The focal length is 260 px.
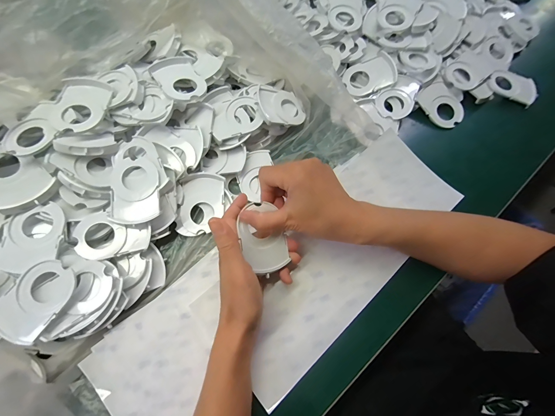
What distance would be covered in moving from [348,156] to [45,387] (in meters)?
0.426

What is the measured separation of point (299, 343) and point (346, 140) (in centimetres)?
27.7

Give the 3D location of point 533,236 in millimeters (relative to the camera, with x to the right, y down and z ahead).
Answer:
(276, 31, 279)

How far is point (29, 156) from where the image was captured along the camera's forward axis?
28.6 cm

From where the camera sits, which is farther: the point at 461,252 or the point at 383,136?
the point at 383,136

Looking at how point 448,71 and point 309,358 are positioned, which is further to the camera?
point 448,71

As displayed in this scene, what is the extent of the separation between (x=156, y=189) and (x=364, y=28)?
412 mm

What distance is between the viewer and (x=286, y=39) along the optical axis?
0.331 metres

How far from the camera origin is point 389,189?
35.1 cm

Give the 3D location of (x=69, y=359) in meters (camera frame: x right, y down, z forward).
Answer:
(-0.221, 0.161, 0.276)

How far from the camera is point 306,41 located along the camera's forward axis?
0.348 metres

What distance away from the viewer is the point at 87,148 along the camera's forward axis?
291 millimetres

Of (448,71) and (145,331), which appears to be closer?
(145,331)

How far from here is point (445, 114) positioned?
16.02 inches

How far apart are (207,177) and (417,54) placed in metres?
0.367

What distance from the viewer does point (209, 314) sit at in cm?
29.4

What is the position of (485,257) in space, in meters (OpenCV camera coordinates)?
(0.214, 0.051, 0.266)

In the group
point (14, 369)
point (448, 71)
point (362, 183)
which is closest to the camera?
point (14, 369)

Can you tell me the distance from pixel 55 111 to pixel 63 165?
64 mm

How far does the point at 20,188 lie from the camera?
27.8 centimetres

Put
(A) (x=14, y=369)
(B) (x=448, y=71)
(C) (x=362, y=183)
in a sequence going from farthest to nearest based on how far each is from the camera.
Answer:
(B) (x=448, y=71)
(C) (x=362, y=183)
(A) (x=14, y=369)

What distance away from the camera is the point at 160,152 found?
0.320 meters

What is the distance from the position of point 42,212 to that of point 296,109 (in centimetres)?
33.5
